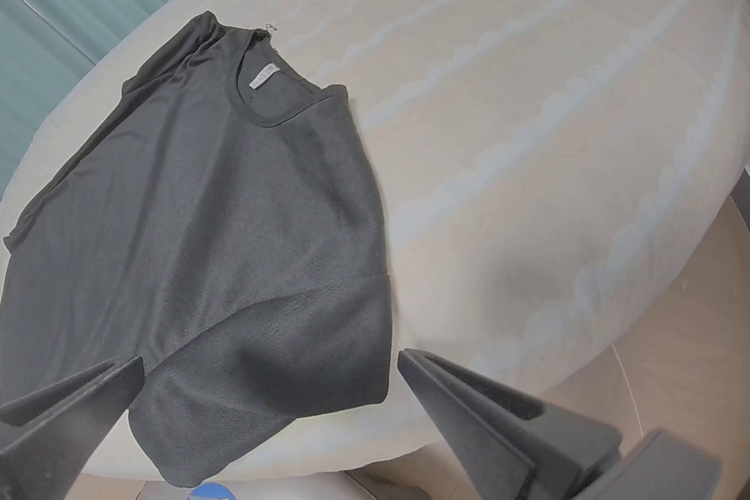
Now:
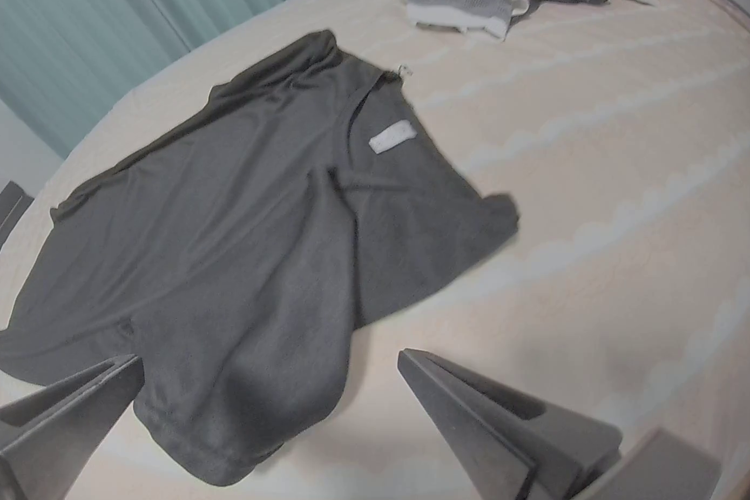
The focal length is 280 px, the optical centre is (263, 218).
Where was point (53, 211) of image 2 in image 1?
[7, 240]
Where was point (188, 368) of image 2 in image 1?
[152, 282]
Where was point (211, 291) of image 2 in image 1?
[156, 225]
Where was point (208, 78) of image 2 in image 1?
[117, 79]
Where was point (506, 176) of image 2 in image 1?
[345, 74]
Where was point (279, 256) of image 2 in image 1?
[199, 180]
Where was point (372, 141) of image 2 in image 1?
[251, 83]
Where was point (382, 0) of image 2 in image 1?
out of view
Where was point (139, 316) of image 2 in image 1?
[107, 271]
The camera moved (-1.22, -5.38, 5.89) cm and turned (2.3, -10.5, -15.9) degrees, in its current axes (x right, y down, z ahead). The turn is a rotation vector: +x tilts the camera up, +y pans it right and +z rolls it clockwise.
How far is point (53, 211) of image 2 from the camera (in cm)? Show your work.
In image 1: (7, 240)
Lens distortion: too large to triangulate
Depth ≈ 48.4 cm
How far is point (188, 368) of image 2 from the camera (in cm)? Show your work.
In image 1: (152, 282)
Lens distortion: too large to triangulate
Depth ≈ 15.5 cm
